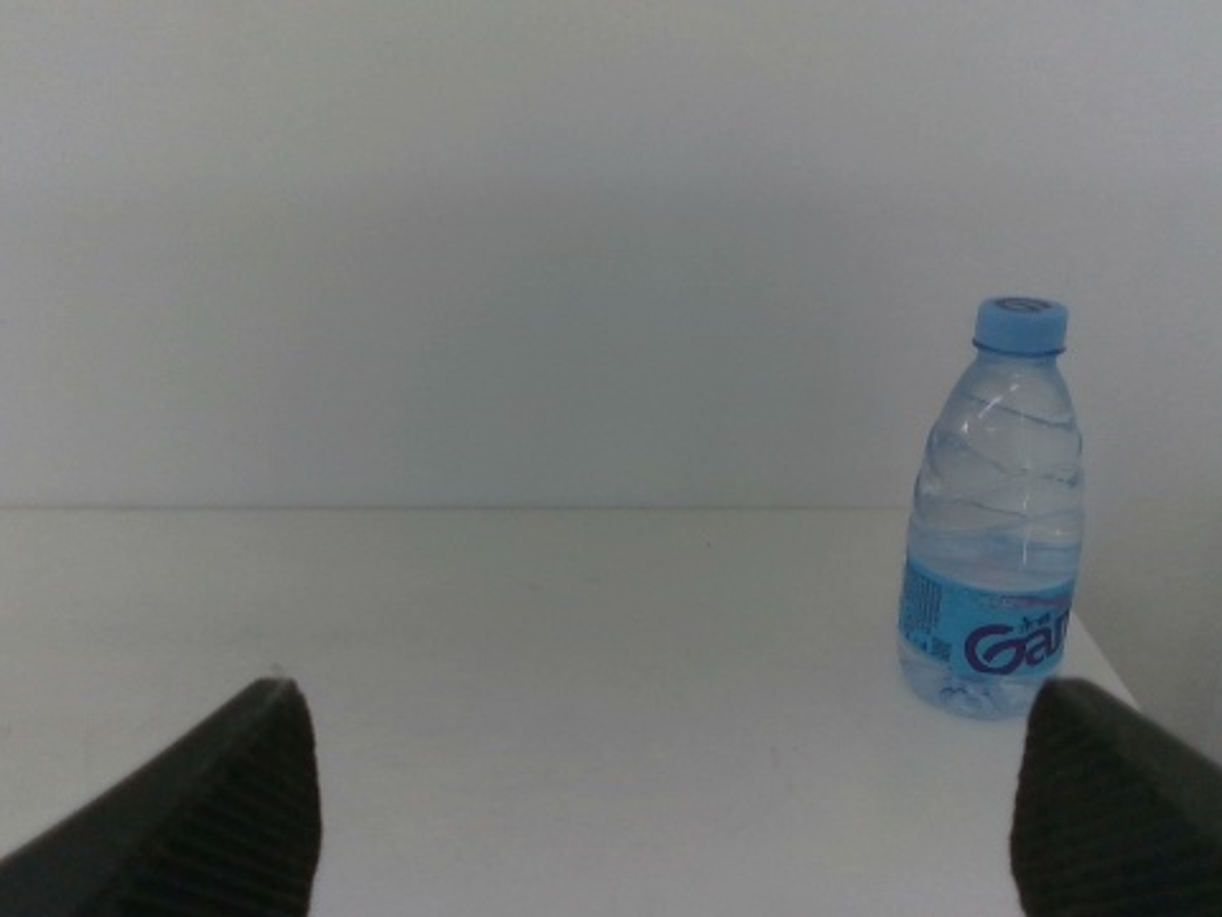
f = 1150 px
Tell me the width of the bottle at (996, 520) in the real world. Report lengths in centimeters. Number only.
6.2

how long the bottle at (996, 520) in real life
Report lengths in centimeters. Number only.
16.5

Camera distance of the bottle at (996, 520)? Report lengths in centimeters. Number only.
43.8

